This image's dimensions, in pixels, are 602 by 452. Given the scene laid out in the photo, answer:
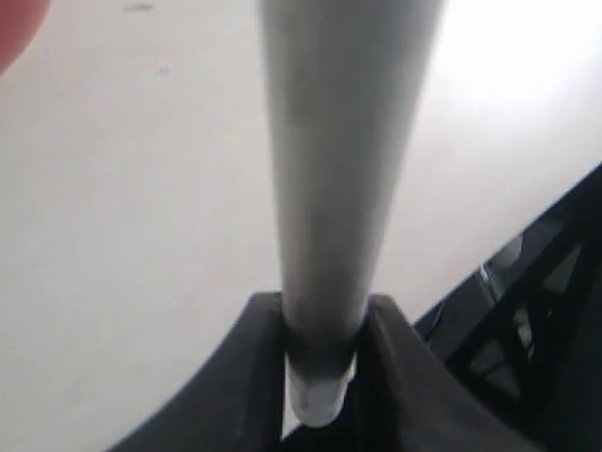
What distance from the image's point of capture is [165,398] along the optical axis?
29.1 centimetres

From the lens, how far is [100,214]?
0.284 meters

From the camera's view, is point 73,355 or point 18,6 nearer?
point 18,6

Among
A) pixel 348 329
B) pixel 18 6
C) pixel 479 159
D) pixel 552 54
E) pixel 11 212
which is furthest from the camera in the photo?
pixel 552 54

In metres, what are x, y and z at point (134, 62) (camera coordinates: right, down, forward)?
(-0.080, -0.079, 0.296)

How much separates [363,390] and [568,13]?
16.80 inches

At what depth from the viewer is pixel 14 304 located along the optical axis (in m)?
0.266

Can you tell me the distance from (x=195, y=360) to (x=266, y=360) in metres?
0.216

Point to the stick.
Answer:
(343, 126)

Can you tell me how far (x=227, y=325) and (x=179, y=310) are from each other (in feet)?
0.082

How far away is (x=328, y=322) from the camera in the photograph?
97 millimetres

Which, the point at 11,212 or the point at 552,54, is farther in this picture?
the point at 552,54

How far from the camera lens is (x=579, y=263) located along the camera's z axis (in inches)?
17.78

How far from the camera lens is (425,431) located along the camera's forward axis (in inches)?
2.93

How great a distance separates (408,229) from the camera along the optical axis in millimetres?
361

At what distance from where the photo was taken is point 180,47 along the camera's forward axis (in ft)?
1.008

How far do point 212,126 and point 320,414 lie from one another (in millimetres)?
207

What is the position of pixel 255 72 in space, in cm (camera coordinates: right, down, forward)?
(-2.5, -8.2, 32.5)
